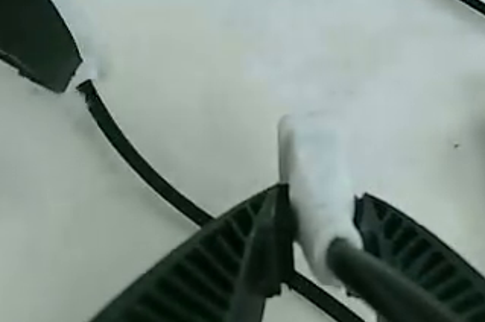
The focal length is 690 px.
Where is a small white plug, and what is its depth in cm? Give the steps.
Pixel: (315, 163)
Endpoints: (292, 206), (354, 192)
Size in pixels = √((354 - 292)² + (206 - 192)²) = 64 px
Real size ≈ 1.2 cm
Distance = focal length × real size / size in pixels = 690 × 1.2 / 64 = 12.9 cm
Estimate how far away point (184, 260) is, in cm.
11.0
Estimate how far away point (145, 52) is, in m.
0.26
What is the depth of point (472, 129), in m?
0.23
